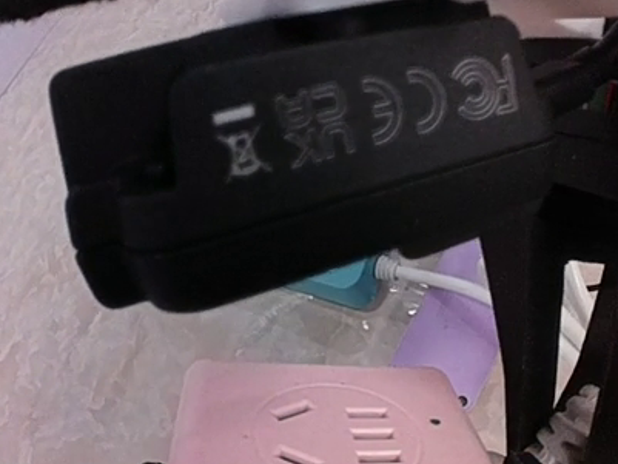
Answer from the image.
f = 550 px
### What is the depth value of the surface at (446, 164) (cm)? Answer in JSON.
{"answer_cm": 5.1}

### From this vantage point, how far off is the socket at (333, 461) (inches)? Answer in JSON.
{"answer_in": 3.4}

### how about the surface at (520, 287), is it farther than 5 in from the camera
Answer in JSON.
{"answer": false}

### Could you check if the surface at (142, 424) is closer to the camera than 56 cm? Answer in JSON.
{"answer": true}

